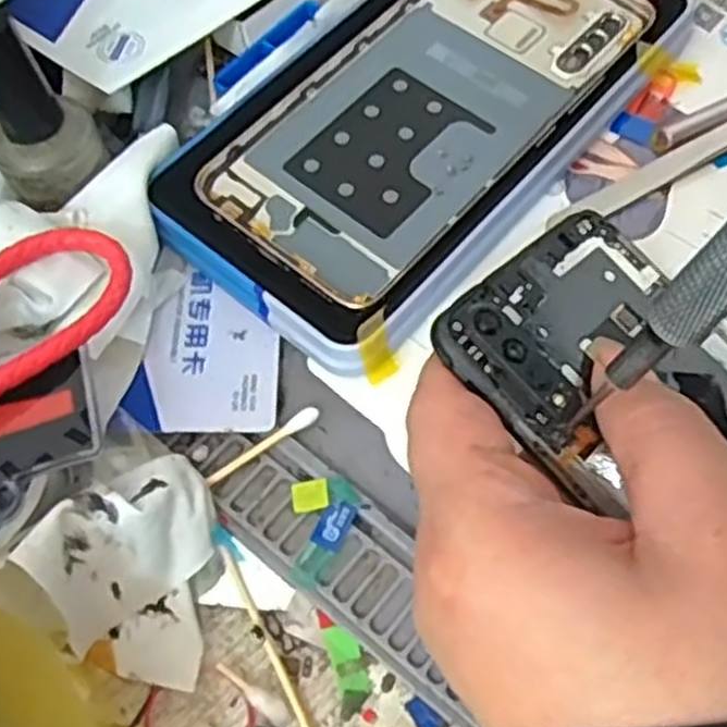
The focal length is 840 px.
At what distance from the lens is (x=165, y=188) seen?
0.886 ft

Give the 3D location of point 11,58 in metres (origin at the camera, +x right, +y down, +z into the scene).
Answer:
(-0.098, -0.085, 0.237)

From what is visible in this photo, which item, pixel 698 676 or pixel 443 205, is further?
pixel 443 205

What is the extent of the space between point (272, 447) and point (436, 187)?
0.326ft

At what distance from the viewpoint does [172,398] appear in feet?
0.825

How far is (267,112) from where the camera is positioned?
286mm

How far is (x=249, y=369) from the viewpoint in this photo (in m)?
0.257

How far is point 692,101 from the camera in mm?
297

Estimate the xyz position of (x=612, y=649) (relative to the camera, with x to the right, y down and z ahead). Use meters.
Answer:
(0.045, 0.051, 0.150)

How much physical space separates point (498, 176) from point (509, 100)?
35 mm

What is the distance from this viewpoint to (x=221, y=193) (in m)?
0.275

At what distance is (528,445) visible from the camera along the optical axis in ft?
0.661

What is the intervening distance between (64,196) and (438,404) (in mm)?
144

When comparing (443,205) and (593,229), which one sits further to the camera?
(443,205)

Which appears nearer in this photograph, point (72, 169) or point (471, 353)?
point (471, 353)

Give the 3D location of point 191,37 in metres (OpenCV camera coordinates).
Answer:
(-0.058, -0.110, 0.288)

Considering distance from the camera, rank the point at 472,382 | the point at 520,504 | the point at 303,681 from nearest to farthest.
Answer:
1. the point at 520,504
2. the point at 472,382
3. the point at 303,681

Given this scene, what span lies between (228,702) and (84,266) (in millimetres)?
129

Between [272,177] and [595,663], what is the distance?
186mm

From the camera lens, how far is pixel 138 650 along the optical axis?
0.737ft

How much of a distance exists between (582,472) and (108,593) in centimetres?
12.6

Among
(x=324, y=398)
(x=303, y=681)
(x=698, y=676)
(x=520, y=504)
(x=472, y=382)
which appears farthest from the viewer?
(x=324, y=398)

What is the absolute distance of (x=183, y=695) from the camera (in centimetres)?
22.6
